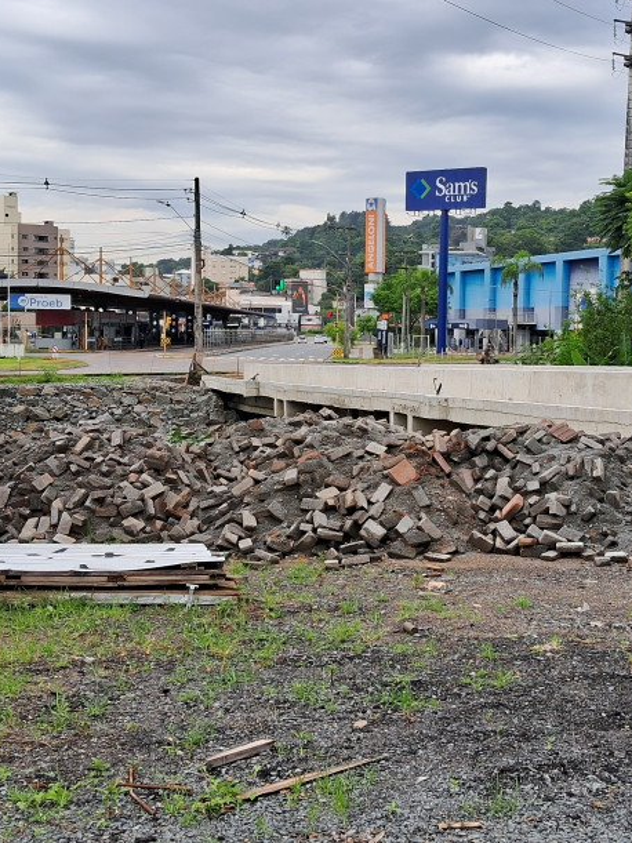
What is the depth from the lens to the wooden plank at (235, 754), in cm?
397.3
